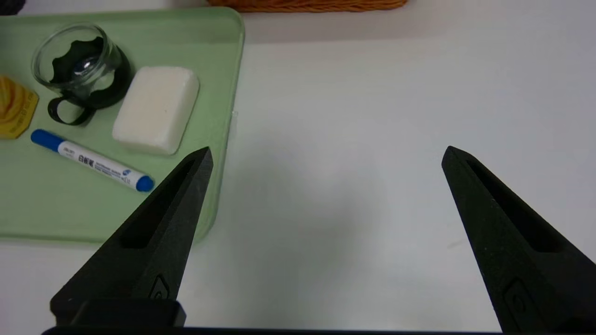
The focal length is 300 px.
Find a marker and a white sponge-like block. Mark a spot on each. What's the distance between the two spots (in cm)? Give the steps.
Marker: at (137, 180), depth ≈ 27.0 cm
White sponge-like block: at (154, 114), depth ≈ 27.8 cm
Difference in the image plane ≈ 6.2 cm
Depth difference = 27.8 - 27.0 = 0.8 cm
Distance = √(difference in the image plane² + depth difference²) = √(6.2² + 0.8²) = 6.3 cm
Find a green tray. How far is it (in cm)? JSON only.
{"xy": [65, 204], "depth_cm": 28.9}
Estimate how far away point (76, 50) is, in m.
0.31
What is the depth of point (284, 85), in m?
0.31
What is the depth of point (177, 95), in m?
0.28
